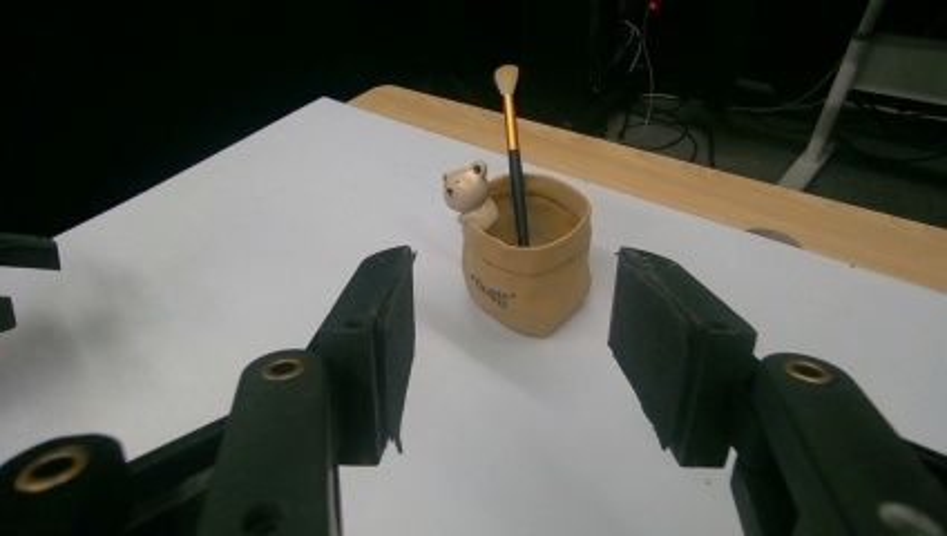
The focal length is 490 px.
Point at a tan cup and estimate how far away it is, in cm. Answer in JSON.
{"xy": [528, 282], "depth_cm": 27.6}
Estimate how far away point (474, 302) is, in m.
0.337
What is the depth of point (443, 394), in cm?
29.4
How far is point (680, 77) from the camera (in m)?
1.870
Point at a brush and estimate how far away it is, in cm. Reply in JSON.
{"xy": [508, 72], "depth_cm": 30.4}
